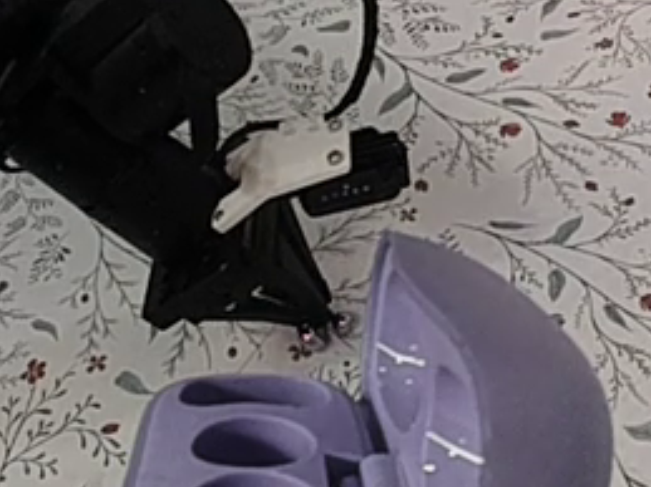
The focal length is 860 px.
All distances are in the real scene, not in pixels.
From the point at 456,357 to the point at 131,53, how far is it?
28.9cm

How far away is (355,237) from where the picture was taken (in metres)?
0.541

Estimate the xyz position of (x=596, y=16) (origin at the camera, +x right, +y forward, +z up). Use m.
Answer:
(0.214, 0.630, 0.171)

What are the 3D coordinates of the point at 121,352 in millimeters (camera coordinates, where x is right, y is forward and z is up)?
(-126, 524, -70)

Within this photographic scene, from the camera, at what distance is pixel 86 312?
55.6 cm

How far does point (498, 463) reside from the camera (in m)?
0.071

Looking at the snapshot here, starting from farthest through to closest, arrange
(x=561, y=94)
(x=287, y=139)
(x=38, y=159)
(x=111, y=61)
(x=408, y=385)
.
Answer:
(x=561, y=94) → (x=287, y=139) → (x=38, y=159) → (x=111, y=61) → (x=408, y=385)

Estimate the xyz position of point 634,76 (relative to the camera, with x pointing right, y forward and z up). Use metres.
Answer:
(0.219, 0.569, 0.112)

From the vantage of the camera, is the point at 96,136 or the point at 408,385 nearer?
the point at 408,385

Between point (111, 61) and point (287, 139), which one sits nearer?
point (111, 61)

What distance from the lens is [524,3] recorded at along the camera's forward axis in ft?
2.197

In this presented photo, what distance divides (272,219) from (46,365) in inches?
7.97

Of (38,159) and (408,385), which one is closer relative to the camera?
(408,385)

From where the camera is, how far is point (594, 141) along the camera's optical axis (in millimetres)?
537

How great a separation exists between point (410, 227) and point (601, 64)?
0.197 meters

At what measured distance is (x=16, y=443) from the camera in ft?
1.604

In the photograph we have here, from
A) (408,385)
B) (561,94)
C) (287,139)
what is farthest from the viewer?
(561,94)

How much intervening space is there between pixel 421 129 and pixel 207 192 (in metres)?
0.228

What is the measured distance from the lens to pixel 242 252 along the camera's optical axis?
0.411 metres

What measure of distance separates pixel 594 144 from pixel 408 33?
212mm

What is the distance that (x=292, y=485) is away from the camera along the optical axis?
8.4 centimetres

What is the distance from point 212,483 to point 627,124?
51.1 cm

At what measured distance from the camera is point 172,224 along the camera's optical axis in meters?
0.410
